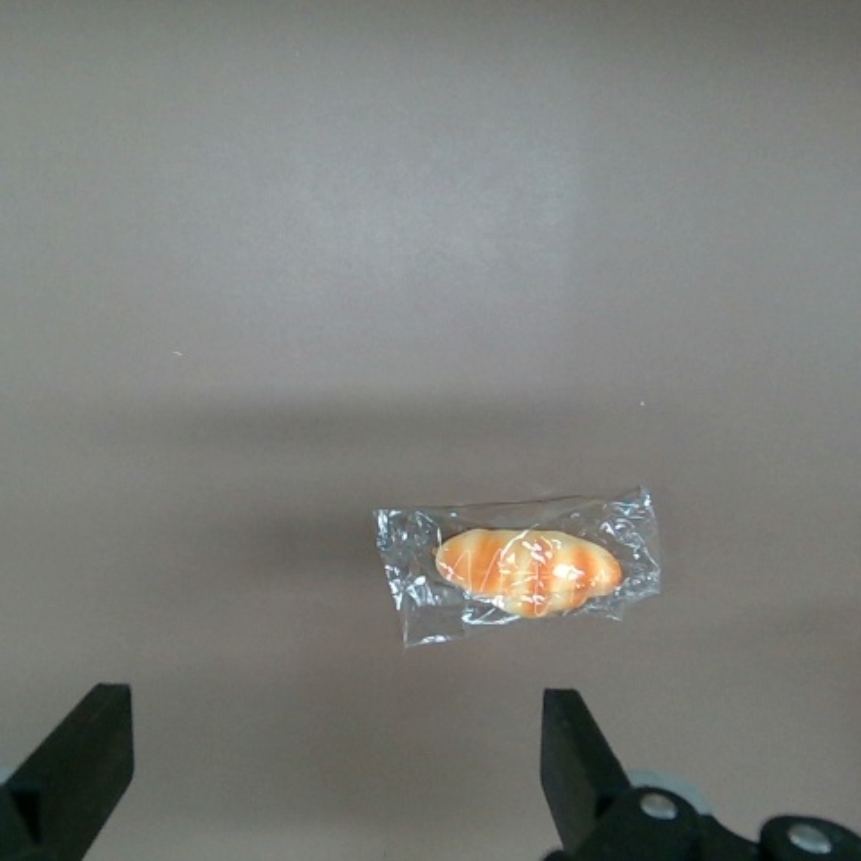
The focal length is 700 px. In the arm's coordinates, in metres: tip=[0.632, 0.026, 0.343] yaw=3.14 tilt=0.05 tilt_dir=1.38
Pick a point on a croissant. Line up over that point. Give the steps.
Croissant: pixel (531, 573)
Spot straight below the gripper: (368, 407)
Error right in the image ≈ 0.113 m
Error up in the image ≈ -0.112 m
Image right, in the arm's axes = (cos(yaw), sin(yaw)) = (cos(3.14), sin(3.14)) = (-1.000, 0.002)
Image up, in the arm's axes = (-sin(yaw), cos(yaw)) = (-0.002, -1.000)
Move = error right × image right + error up × image up = 0.113 × (-1.000, 0.002) + (-0.112) × (-0.002, -1.000) = (-0.113, 0.112) m
Target = tip + move = (0.632, 0.026) + (-0.113, 0.112) = (0.519, 0.138) m
Length of the move = √((-0.113)² + 0.112²) = 0.159 m
Lined up already (within 0.02 m)? 0.159 ≥ 0.02, so no
